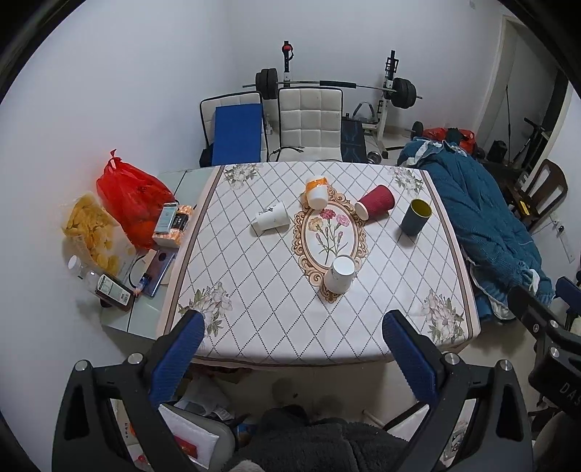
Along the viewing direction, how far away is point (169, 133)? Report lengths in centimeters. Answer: approx. 86.6 centimeters
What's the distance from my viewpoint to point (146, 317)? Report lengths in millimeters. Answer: approx. 505 millimeters
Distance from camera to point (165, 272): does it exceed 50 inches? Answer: no
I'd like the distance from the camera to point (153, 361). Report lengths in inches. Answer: approx. 2.7 inches
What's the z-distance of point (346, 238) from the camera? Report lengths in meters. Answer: approx. 0.618 meters
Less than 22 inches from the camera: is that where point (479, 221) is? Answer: no
